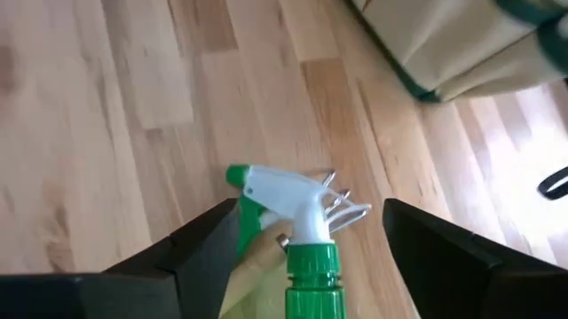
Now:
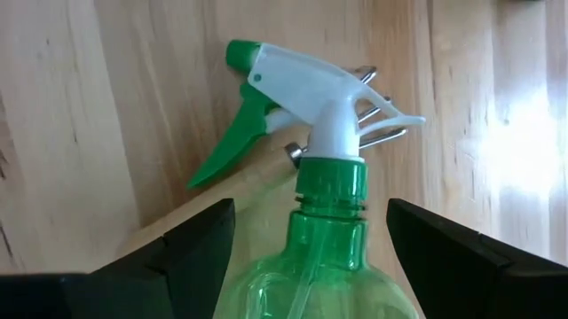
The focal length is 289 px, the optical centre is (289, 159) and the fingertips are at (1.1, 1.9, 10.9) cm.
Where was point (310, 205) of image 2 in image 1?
[299, 281]
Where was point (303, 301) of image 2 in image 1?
out of view
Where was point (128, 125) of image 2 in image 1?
[157, 236]
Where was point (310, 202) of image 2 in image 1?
[299, 279]
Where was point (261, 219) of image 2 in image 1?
[265, 297]
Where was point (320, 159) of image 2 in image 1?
[302, 245]
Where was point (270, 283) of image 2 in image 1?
out of view
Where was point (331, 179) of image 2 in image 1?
[311, 259]
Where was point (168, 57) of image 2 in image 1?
[184, 182]
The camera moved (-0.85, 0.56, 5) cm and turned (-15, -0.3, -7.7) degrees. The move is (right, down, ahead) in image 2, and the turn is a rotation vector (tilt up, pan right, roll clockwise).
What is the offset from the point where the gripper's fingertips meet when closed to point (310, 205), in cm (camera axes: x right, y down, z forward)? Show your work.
In image 1: (299, 281)
Lens distortion: small
With the camera's turn undone = (299, 281) rotated by (15, 0.3, 7.7) degrees = (289, 200)
Parallax in x = 289 - 310 = -21 px
Pixels from centre = 289 - 289 = 0 px
Depth = (focal length * move right - pixels from centre * move ahead) / parallax = (289 * (-0.85) - 0 * 5) / (-21) = (-245.65 - 0) / (-21) = -245.65 / (-21) = 11.7 cm
Right of the camera = (x - centre x) * depth / focal length = (310 - 289) * 11.7 / 289 = 0.9 cm
Down from the camera = (y - centre y) * depth / focal length = (205 - 159) * 11.7 / 289 = 1.9 cm
Offset = (right, down, depth) - fingertips = (0.9, 1.9, 11.7) - (1.1, 1.9, 10.9) = (-0.2, 0.0, 0.8) cm
Between the fingers? maybe
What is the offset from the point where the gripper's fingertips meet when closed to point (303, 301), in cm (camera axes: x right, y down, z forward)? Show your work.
In image 1: out of view, so can't triangulate
Estimated depth ~ 11.1 cm
Right of the camera = (x - centre x) * depth / focal length = (303 - 289) * 11.1 / 289 = 0.5 cm
Down from the camera = (y - centre y) * depth / focal length = (301 - 159) * 11.1 / 289 = 5.5 cm
Offset = (right, down, depth) - fingertips = (0.5, 5.5, 11.1) - (1.1, 1.9, 10.9) = (-0.6, 3.6, 0.2) cm
Between the fingers? no
